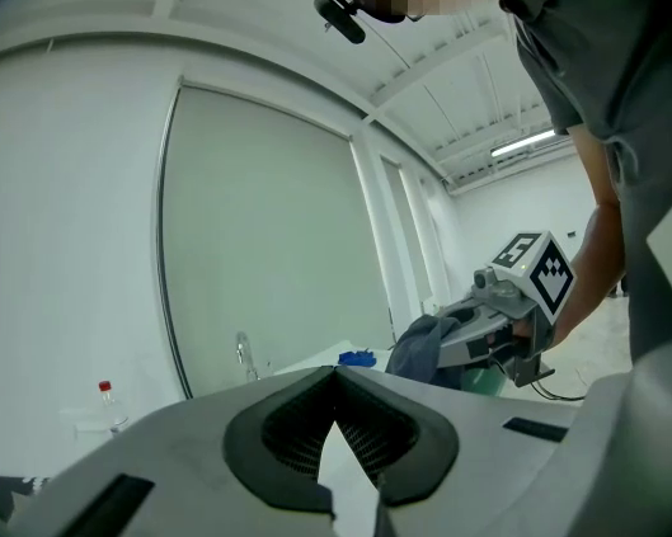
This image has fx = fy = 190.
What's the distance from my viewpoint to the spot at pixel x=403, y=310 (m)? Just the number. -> 1.62
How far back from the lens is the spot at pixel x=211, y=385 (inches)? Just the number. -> 26
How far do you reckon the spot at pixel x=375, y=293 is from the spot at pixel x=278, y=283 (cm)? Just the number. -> 87
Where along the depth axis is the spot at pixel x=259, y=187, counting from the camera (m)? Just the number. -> 1.02
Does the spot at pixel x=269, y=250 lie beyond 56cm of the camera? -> Yes
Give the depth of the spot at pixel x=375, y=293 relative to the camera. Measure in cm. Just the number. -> 157
